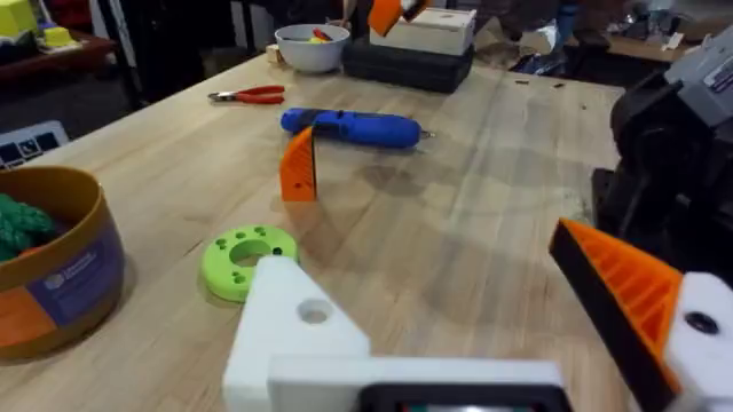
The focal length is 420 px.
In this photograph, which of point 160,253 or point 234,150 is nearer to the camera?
point 160,253

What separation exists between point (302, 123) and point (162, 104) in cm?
28.7

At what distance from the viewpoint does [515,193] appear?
1.703ft

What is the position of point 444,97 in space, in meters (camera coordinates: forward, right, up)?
(0.775, 0.152, 0.209)

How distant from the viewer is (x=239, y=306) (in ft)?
1.195

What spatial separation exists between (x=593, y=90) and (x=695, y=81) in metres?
0.534

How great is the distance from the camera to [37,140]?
1326mm

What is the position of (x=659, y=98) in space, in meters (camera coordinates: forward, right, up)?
(0.361, 0.257, 0.097)

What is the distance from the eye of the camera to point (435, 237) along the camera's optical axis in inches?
17.59

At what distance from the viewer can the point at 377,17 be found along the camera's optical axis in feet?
1.217

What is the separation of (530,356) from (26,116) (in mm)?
3541

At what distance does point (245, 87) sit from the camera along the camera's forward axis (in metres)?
0.797

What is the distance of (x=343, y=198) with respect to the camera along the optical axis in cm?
50.0

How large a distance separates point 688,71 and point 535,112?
375 millimetres

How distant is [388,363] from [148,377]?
27.0cm

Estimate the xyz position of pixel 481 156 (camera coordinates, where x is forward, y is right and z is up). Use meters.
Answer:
(0.597, 0.169, 0.077)

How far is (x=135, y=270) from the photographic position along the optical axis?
397 millimetres

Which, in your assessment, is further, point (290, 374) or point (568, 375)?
point (568, 375)

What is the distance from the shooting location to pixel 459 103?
2.465 feet

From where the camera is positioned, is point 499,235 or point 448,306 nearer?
point 448,306

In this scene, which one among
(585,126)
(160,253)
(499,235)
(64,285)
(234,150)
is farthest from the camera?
(585,126)

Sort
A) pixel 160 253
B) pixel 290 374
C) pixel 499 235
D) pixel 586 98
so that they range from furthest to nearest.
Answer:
pixel 586 98, pixel 499 235, pixel 160 253, pixel 290 374

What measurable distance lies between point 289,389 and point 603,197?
0.489 metres
